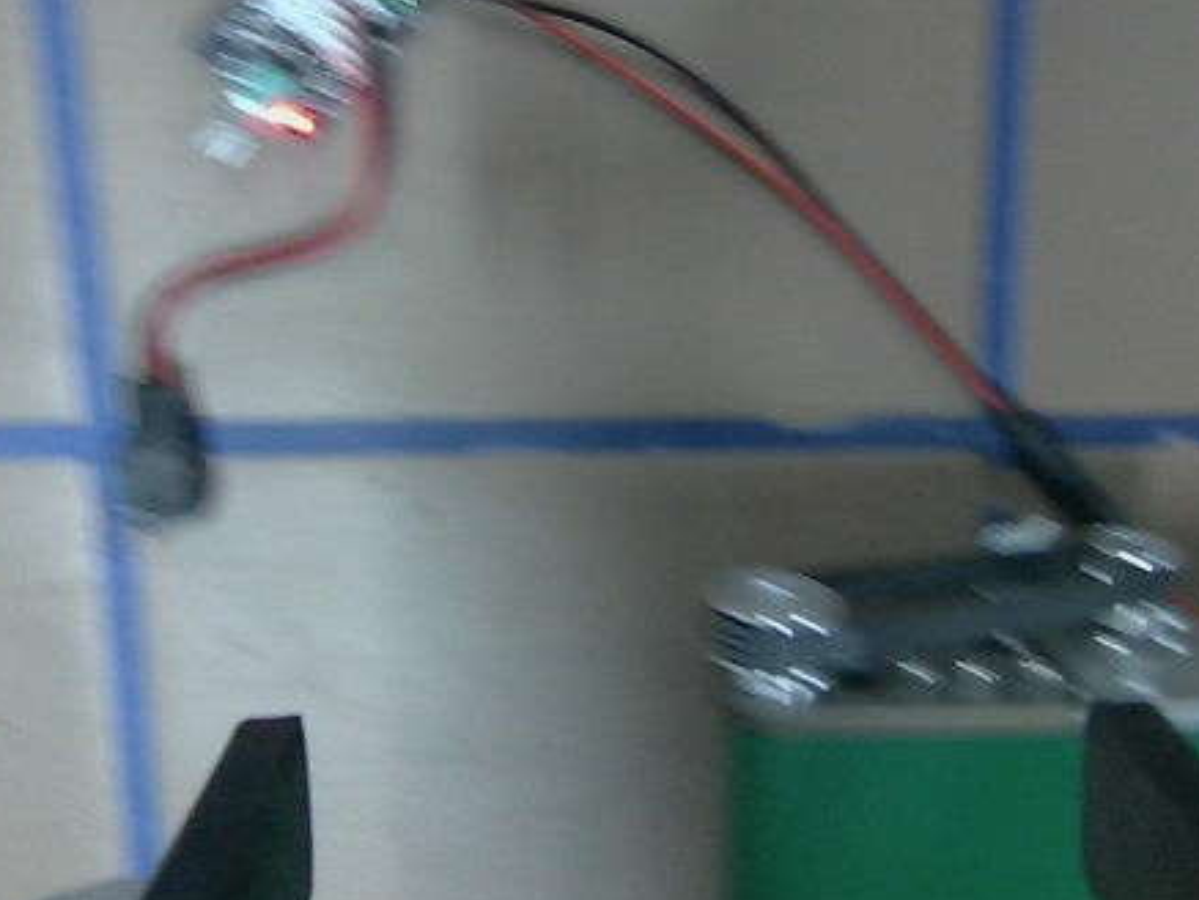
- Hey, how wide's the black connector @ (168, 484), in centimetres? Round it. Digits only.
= 2
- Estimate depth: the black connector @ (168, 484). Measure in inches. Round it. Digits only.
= 13
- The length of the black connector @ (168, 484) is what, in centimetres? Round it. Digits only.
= 4
